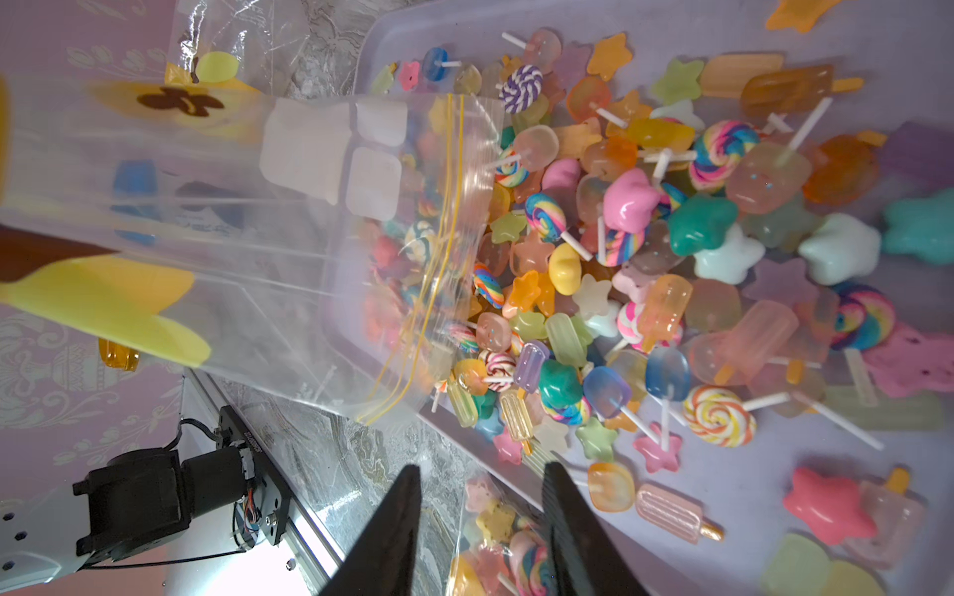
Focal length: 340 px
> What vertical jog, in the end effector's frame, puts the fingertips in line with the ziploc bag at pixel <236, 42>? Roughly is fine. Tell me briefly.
I'd say 15cm up.
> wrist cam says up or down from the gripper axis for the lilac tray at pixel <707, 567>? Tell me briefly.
Down in the wrist-cam view.
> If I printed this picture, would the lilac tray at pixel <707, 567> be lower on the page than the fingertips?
Yes.
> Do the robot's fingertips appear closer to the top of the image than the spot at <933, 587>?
Yes.
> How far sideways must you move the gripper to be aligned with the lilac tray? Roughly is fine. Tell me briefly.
Roughly 10cm right for the lilac tray.
